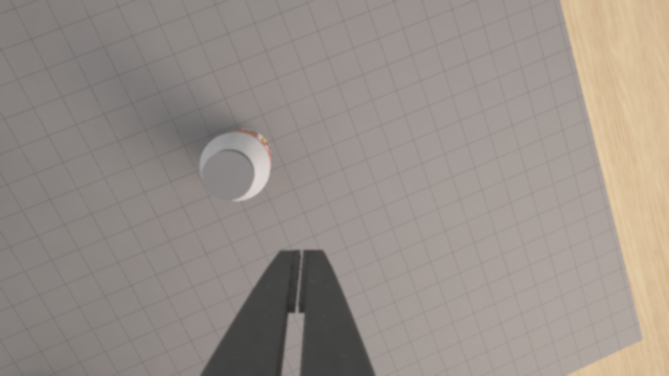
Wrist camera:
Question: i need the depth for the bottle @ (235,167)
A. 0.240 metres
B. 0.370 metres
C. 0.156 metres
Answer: A.

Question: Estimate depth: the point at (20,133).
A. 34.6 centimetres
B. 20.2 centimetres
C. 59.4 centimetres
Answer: A.

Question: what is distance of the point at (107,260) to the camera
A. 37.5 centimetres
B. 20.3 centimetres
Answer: A.

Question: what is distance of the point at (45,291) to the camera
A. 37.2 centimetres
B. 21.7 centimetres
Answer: A.

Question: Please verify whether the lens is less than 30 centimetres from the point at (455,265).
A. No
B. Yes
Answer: A.

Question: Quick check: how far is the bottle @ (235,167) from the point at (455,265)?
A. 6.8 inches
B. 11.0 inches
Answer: B.

